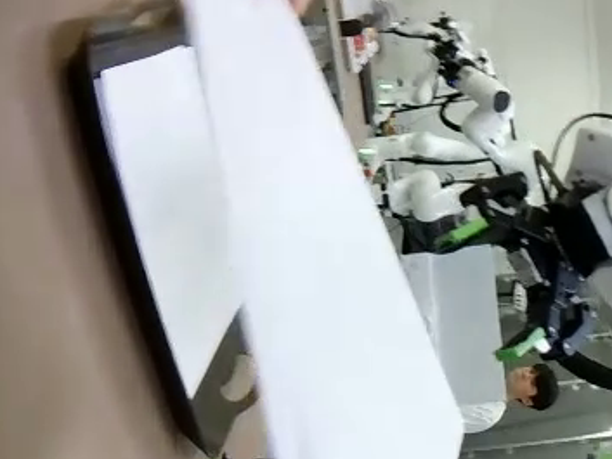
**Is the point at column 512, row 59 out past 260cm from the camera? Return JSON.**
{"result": true}

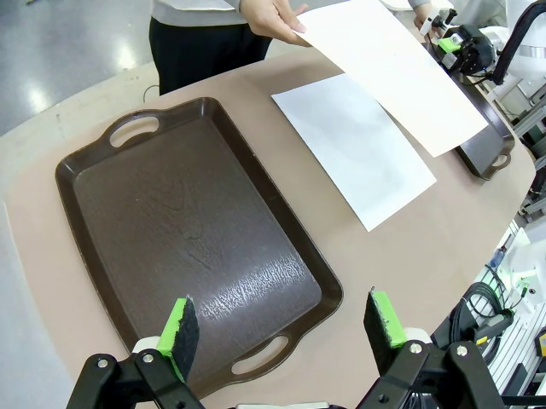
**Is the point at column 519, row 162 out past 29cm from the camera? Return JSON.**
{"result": true}

